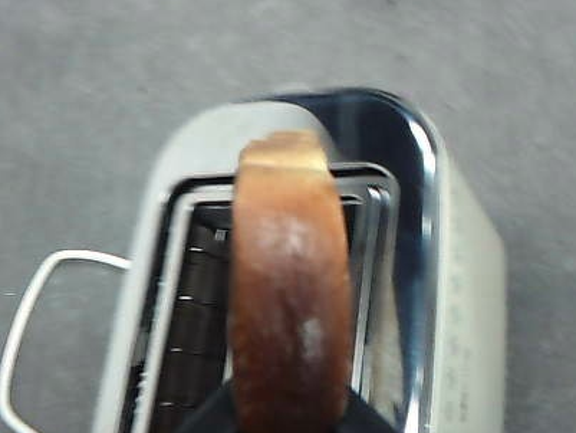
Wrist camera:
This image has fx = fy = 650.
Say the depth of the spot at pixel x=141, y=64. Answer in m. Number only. 0.638
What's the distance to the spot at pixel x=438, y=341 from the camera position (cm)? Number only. 25.6
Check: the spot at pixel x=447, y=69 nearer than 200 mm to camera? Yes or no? no
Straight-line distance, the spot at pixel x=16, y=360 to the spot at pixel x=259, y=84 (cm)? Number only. 33.2
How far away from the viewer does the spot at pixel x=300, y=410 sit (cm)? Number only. 9.5
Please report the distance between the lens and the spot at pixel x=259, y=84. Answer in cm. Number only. 56.2
